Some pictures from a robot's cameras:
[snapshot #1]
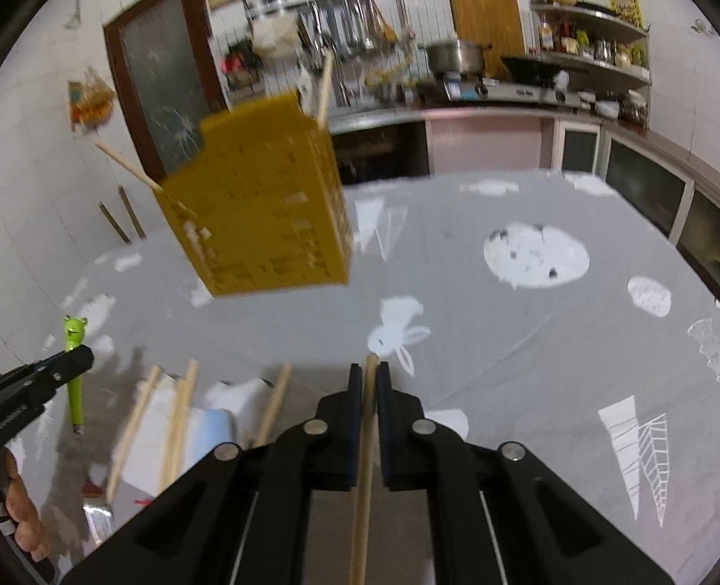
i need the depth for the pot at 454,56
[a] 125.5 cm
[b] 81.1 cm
[b] 81.1 cm
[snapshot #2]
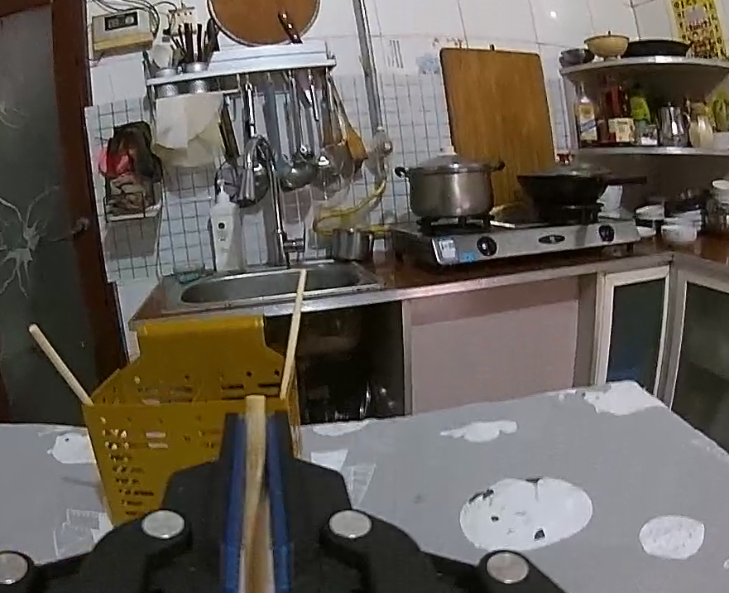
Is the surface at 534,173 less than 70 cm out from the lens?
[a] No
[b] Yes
[a] No
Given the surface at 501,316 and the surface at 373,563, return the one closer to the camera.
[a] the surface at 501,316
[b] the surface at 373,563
[b] the surface at 373,563
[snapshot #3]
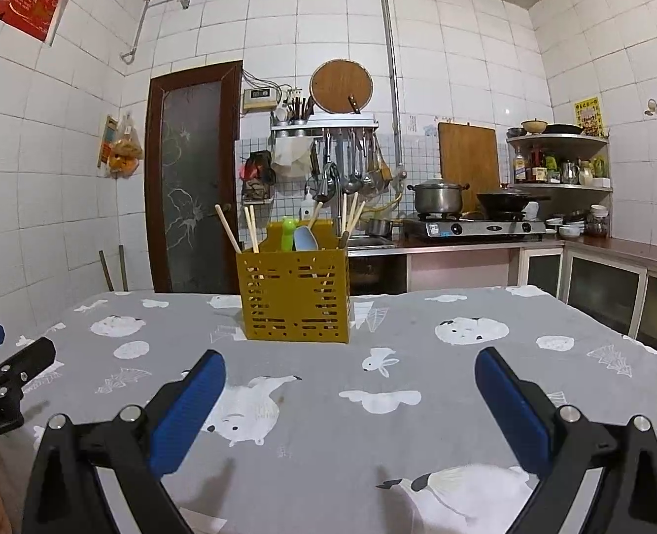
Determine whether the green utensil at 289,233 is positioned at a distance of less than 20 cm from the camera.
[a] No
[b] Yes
[a] No
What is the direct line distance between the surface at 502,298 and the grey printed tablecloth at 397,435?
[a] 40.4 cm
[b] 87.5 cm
[a] 40.4 cm
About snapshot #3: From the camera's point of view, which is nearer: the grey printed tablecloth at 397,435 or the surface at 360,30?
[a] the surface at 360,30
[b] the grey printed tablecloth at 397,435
[b] the grey printed tablecloth at 397,435
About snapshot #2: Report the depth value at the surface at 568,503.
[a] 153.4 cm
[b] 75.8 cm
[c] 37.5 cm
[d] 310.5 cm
[c] 37.5 cm
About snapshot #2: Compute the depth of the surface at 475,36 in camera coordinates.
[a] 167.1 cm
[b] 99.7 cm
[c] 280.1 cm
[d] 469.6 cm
[a] 167.1 cm
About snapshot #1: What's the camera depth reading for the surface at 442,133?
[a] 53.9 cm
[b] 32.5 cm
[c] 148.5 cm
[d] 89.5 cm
[d] 89.5 cm
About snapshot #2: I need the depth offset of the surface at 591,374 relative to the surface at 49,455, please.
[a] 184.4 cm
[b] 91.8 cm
[b] 91.8 cm
